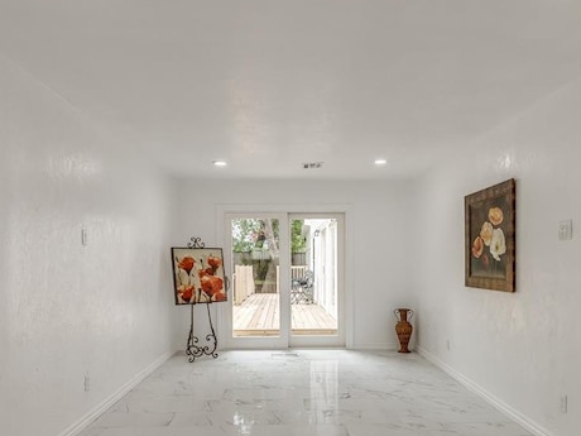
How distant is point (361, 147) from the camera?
478 cm

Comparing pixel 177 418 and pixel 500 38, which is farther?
pixel 177 418

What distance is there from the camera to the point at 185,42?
8.26ft

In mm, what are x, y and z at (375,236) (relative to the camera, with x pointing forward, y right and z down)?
(6809, 1229, 276)

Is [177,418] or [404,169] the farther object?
[404,169]

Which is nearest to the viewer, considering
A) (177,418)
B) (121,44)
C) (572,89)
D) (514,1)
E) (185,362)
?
(514,1)

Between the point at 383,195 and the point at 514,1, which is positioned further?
the point at 383,195

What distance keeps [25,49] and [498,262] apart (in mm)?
3679

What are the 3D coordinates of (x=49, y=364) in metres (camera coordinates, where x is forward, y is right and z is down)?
(3.17, -1.59, 0.97)

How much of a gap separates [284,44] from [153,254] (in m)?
3.76

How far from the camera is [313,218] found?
6.91 m

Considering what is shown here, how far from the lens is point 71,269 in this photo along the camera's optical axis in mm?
3524

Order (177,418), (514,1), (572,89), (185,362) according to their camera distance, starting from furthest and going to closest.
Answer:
(185,362) → (177,418) → (572,89) → (514,1)

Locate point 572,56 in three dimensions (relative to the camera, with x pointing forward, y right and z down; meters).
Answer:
(2.67, 1.59, -0.91)

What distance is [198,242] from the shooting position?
670 centimetres

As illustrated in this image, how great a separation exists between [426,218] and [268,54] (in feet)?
13.3

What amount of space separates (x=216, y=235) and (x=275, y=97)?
3.72 m

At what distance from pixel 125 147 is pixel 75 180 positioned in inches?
44.3

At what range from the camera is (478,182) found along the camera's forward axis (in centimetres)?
451

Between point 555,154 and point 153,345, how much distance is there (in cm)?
456

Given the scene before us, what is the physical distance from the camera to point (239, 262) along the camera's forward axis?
271 inches

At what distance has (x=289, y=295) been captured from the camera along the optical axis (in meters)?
6.78

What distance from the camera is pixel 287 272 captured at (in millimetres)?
6793
